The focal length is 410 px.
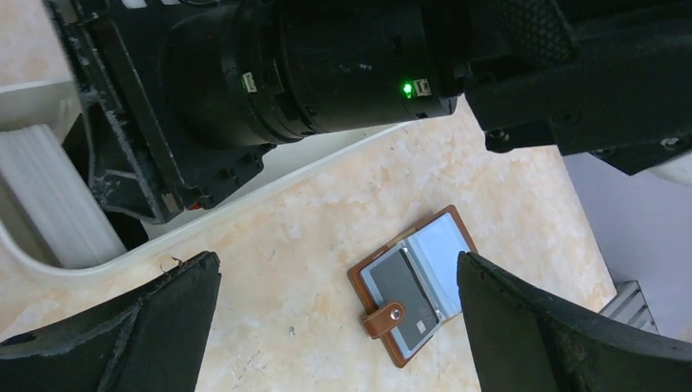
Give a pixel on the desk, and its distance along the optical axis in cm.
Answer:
[288, 266], 34.8 cm

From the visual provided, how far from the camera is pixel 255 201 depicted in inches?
13.63

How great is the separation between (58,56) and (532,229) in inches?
22.82

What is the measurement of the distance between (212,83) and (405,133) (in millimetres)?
364

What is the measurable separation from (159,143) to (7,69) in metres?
0.201

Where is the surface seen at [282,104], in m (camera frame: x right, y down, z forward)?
(-0.022, -0.032, 0.145)

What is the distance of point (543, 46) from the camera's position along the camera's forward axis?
0.308 feet

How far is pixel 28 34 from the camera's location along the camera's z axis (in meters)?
0.285

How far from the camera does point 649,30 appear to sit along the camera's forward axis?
0.086 meters

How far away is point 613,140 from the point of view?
100 millimetres

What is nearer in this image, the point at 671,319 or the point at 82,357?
the point at 82,357

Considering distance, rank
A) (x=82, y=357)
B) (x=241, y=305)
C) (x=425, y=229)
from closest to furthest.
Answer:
(x=82, y=357) → (x=241, y=305) → (x=425, y=229)

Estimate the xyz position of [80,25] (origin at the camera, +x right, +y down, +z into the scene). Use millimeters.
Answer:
(-95, -61, 146)

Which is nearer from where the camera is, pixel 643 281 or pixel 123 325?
pixel 123 325

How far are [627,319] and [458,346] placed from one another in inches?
16.51

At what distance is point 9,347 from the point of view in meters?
0.066

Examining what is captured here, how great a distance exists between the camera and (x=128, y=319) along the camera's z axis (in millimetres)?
85

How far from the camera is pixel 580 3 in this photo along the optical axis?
0.300ft

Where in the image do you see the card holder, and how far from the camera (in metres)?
(412,285), 0.409 metres
